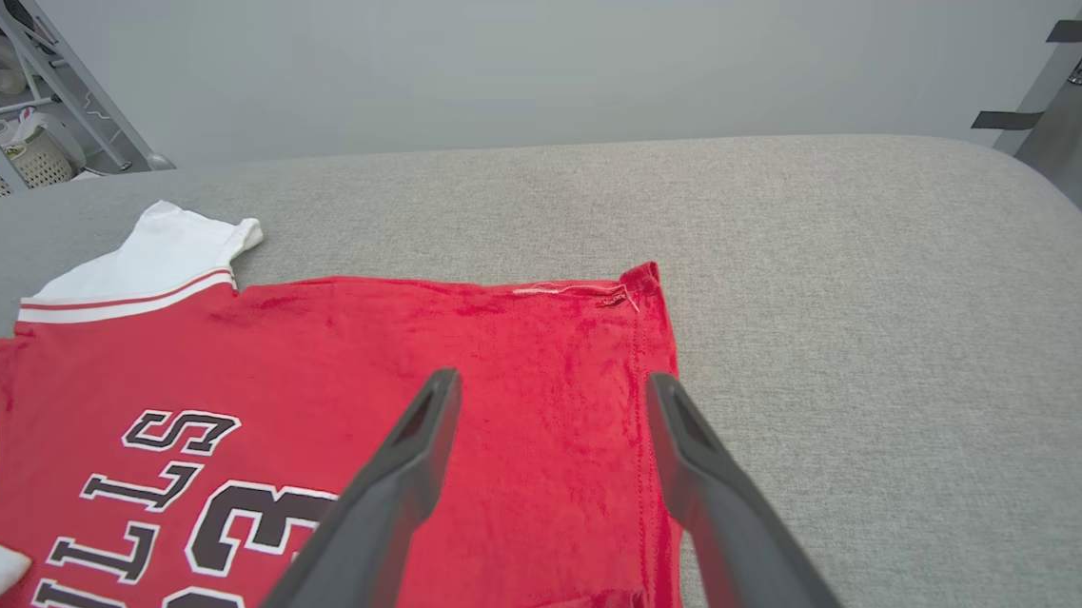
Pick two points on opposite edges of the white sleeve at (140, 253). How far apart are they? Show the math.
Real size ≈ 14.0 cm
Edges: (40, 291), (223, 222)
Size in the image = √((223 − 40)² + (291 − 222)²) = 196 px
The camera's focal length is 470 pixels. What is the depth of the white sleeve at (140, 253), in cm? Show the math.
Distance = focal length × real size / size in the image = 470 × 14.0 / 196 = 33.6 cm
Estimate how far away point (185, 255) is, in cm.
30.7
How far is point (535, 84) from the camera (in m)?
0.506
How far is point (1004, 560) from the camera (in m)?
0.171
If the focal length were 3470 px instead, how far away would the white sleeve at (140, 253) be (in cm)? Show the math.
Distance = focal length × real size / size in the image = 3470 × 14.0 / 196 = 247.9 cm
